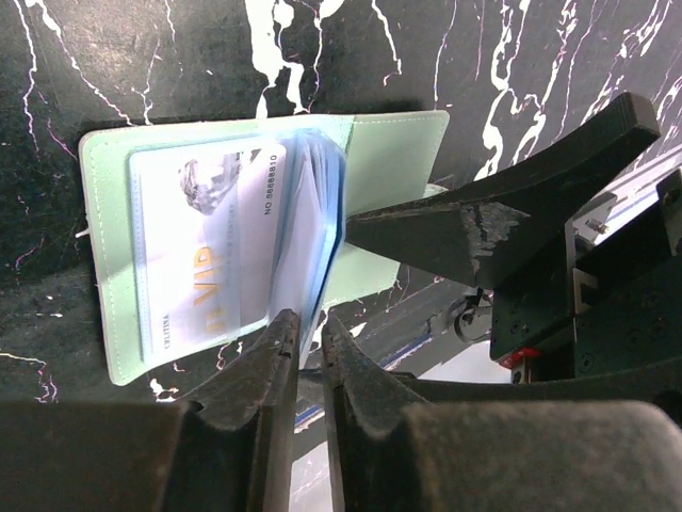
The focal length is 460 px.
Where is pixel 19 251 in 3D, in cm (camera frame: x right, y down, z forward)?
(-9.8, -0.1, 13.4)

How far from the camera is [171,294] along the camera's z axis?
176 millimetres

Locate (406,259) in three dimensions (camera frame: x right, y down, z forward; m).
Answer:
(0.030, 0.002, 0.215)

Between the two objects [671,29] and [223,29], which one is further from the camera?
[671,29]

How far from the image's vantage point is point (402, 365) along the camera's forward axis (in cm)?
37.5

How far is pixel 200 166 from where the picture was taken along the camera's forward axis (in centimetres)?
15.5

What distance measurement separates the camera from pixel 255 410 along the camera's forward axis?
70 millimetres

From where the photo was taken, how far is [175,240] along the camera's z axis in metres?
0.16

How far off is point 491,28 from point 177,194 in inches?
6.42

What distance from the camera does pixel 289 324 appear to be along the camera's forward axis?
0.13m

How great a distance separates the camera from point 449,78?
0.22 m

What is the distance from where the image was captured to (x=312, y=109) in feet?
0.58

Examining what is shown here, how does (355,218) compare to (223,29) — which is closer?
(223,29)

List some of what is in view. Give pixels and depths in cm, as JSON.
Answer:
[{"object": "pale credit card", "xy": [203, 245], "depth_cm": 17.4}]

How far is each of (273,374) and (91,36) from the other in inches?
3.91

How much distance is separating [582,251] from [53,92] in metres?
0.19

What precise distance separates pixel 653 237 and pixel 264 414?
15.2 cm

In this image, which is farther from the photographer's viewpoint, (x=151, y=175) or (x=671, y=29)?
(x=671, y=29)
